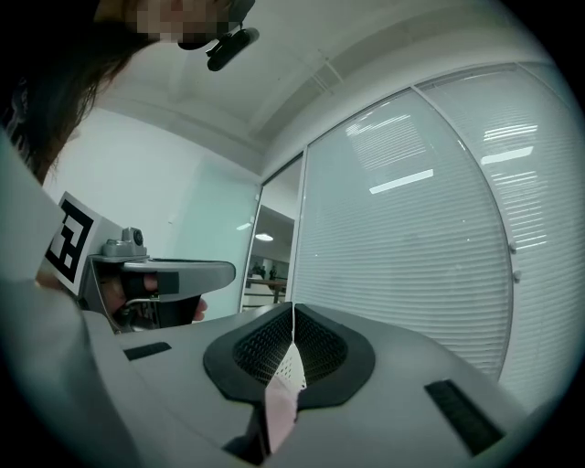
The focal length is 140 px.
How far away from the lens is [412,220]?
470 millimetres

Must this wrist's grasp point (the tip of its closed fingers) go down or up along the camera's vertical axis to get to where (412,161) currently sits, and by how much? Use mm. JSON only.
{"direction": "up", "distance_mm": 408}

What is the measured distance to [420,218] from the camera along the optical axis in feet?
1.459

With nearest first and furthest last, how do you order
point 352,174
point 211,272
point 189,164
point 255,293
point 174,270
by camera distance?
1. point 174,270
2. point 211,272
3. point 352,174
4. point 189,164
5. point 255,293

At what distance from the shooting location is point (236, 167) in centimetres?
172.5

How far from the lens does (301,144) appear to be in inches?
54.61

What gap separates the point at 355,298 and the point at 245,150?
2520mm

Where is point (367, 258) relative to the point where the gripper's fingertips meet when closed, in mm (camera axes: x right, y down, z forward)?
(347, 59, 479)

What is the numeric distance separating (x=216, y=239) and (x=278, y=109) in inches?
81.15

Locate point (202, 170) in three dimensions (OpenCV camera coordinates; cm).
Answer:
(-111.2, -77.3, 142.5)

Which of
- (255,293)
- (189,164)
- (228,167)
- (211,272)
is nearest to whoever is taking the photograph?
(211,272)

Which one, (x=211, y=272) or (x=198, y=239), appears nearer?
(x=211, y=272)

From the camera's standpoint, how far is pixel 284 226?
2596 mm

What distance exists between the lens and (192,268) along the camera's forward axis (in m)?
0.106

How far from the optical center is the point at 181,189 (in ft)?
4.129

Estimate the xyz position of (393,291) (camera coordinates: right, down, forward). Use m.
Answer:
(0.398, 0.229, 0.459)

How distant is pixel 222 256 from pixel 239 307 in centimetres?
66.4

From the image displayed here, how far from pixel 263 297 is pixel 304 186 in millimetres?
1843

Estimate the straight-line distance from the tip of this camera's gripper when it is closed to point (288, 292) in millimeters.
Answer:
860

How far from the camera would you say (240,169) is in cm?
176.4

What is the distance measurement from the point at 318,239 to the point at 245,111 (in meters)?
2.524

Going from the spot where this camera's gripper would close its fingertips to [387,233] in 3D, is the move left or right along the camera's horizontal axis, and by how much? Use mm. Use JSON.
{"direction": "right", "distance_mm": 421}

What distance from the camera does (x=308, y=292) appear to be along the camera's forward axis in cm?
79.0

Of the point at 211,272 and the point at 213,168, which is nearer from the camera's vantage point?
the point at 211,272

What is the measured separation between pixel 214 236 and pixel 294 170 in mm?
1283

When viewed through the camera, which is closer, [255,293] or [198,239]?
[198,239]

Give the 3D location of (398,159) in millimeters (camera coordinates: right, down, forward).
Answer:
(546, -386, 565)
